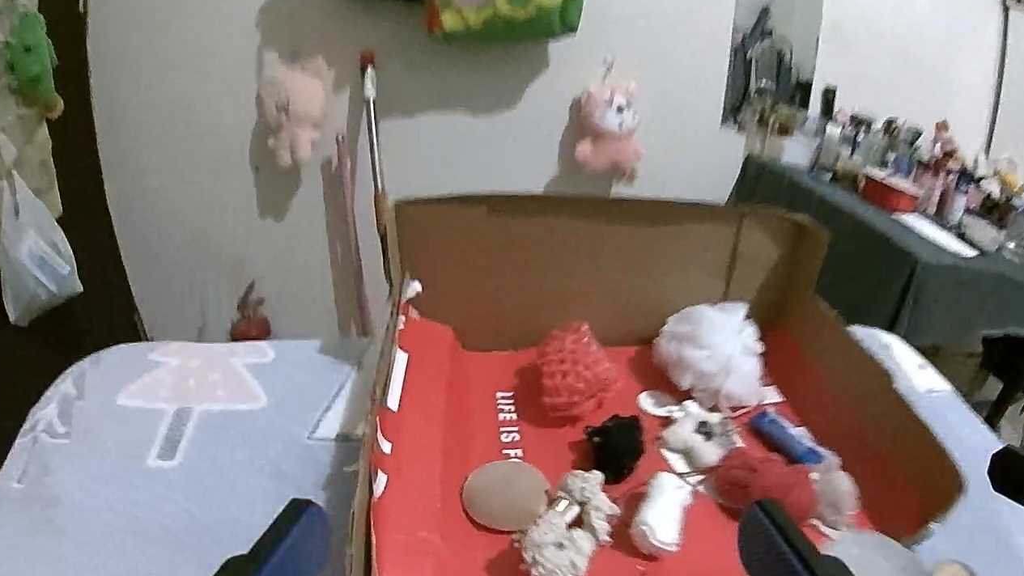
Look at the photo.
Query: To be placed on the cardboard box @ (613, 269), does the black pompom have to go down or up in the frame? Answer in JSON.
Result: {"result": "up"}
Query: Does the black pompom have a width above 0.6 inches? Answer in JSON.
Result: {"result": true}
